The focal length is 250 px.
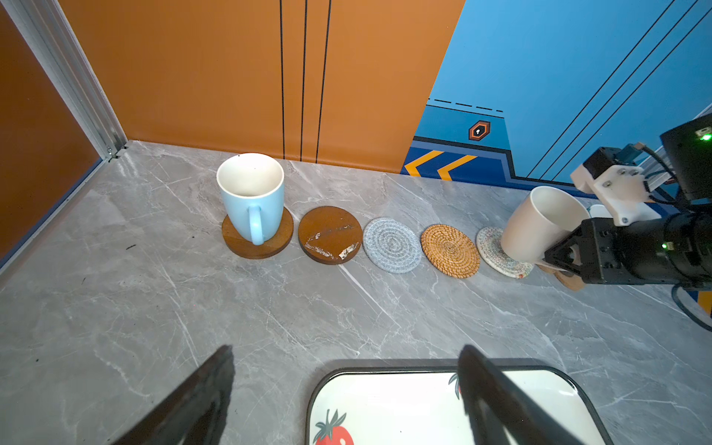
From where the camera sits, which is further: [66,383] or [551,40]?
[551,40]

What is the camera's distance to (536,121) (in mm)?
522

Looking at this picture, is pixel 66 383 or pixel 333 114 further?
pixel 333 114

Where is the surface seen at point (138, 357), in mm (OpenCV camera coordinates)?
(-234, 146, 280)

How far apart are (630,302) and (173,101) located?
907 millimetres

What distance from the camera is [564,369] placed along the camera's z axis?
1.157 ft

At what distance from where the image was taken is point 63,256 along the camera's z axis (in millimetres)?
335

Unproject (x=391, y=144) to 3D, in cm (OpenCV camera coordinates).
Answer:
(9.8, -15.3, 54.9)

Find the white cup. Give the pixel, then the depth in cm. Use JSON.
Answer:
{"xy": [539, 223], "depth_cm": 35.4}

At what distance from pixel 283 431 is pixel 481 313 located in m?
0.31

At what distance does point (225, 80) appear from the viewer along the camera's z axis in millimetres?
448

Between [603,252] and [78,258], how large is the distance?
640 mm

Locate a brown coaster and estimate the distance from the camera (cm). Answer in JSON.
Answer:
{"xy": [234, 242], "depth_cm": 37.8}

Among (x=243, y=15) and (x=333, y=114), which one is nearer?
(x=243, y=15)

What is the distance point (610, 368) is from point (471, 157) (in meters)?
0.41

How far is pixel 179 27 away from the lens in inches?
15.39

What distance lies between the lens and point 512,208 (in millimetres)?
563

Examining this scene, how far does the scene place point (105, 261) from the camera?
33.9 centimetres

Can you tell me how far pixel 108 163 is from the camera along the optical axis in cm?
44.9

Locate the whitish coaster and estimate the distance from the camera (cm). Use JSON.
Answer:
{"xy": [489, 246], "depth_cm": 46.5}
